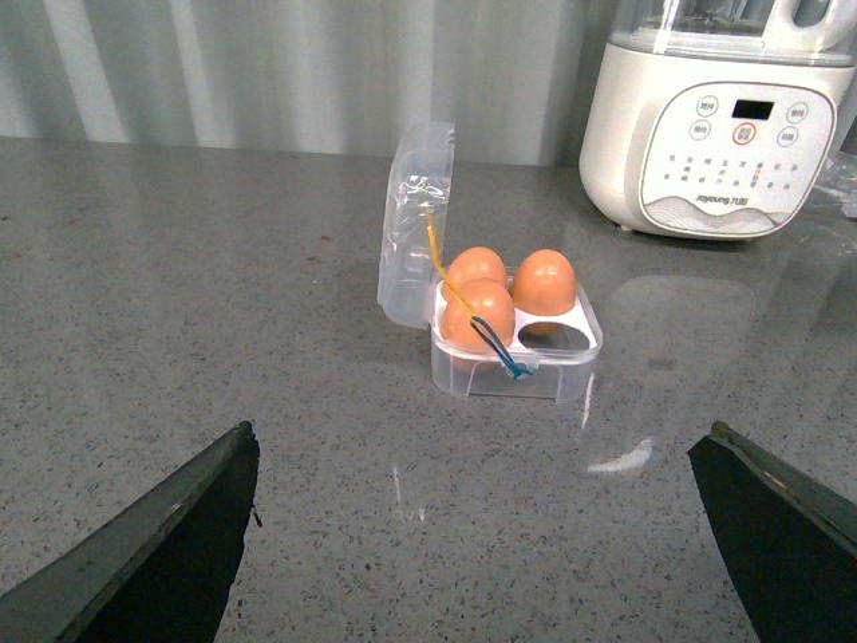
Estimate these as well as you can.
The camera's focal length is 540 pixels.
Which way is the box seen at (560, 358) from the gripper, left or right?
Right.
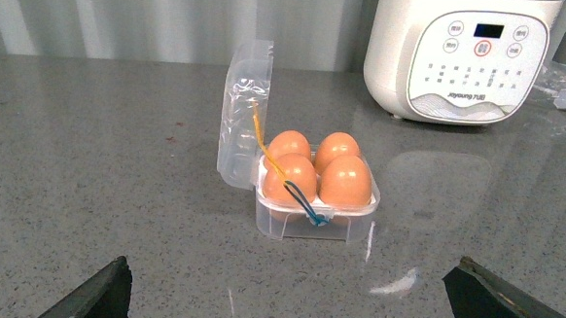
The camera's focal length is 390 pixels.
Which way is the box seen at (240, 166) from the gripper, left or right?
Left.
